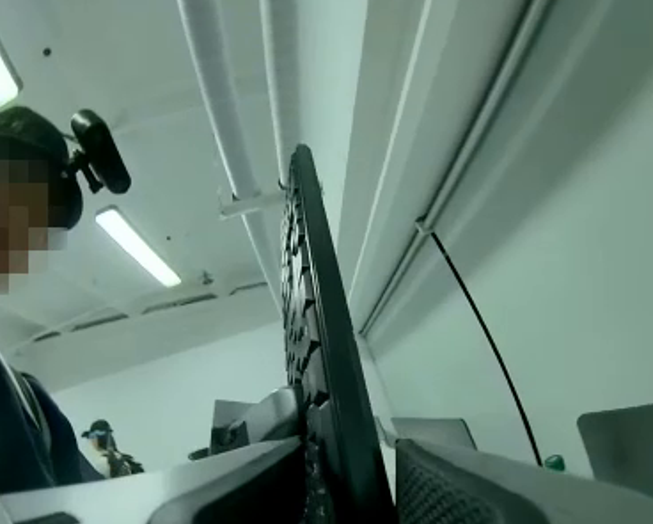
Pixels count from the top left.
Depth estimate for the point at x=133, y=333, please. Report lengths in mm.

roughly 2758 millimetres

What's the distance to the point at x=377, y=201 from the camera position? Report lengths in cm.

roughly 108.1 centimetres

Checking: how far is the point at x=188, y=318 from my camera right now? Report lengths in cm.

roughly 295.1 centimetres

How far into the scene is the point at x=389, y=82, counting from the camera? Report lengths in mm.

roughly 771 millimetres

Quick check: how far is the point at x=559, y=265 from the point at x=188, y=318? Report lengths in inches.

roughly 131.0 inches

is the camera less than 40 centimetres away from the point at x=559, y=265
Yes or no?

no

